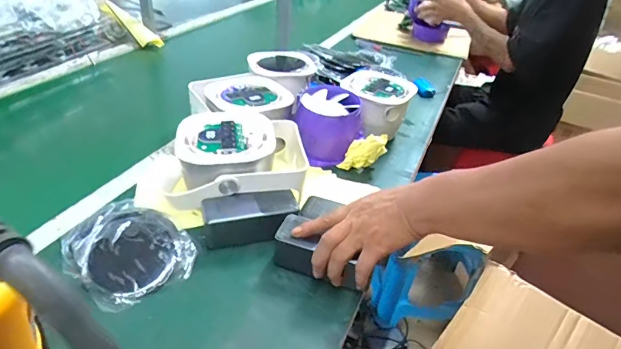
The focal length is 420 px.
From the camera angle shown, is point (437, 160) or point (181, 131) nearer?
point (181, 131)

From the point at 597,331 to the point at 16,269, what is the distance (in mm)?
672

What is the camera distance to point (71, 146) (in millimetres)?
1106

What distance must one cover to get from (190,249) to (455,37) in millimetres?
1308

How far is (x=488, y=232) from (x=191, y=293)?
34.8 centimetres

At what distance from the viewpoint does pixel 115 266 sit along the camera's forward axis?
0.51 m

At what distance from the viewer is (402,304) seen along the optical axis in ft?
4.37

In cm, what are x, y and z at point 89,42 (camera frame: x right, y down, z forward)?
(-57.7, -34.3, 109.3)

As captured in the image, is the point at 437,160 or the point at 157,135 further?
the point at 437,160

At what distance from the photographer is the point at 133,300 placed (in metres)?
0.49

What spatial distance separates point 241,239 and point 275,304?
0.10 m

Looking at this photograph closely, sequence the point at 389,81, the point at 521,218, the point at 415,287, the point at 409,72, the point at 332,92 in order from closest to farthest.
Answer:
the point at 521,218
the point at 332,92
the point at 389,81
the point at 409,72
the point at 415,287

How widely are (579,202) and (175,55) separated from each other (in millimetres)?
1095

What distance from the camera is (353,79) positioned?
0.85 m

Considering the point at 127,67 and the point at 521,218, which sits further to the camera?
the point at 127,67

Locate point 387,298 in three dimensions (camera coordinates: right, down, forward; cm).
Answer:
(25.0, 39.9, 135.0)

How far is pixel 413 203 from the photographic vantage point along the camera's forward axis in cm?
45.5

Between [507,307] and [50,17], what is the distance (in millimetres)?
1032

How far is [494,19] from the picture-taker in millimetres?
1484

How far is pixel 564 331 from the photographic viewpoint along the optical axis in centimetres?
56.2

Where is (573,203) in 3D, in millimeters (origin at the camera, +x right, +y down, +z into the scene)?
(183, 20, 290)

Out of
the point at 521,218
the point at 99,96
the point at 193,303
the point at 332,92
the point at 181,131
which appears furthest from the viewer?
the point at 99,96

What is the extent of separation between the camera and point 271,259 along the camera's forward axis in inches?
21.81
